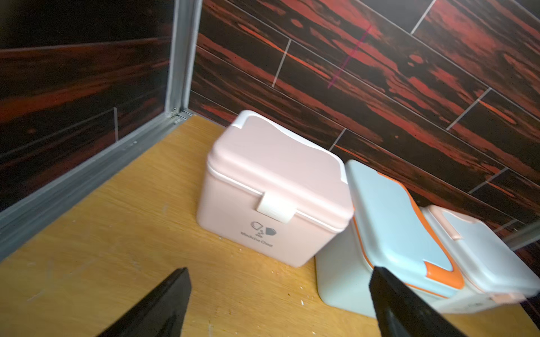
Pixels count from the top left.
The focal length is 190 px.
What is the depth gap between the gripper fingertips and the white latch, along the approach direction only, in m? Answer: 0.137
What side-to-side motion aligns the claw with the white latch, in m? Answer: left: 0.002
For alignment with the lid at (402, 246), what lateral step should the arm take, in m? Answer: right: 0.166
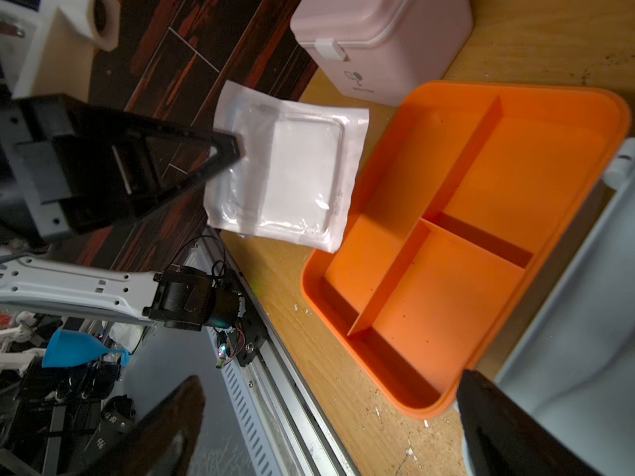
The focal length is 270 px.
What is the depth gap between the gripper fingertips and the lid at (344, 20), along the approach direction only, in m? Answer: 0.338
What side-to-side motion aligns the claw with the lid at (344, 20), in m? Answer: right: 0.018
For alignment with the orange tray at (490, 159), what lateral step should the arm take, in m? Answer: right: 0.126
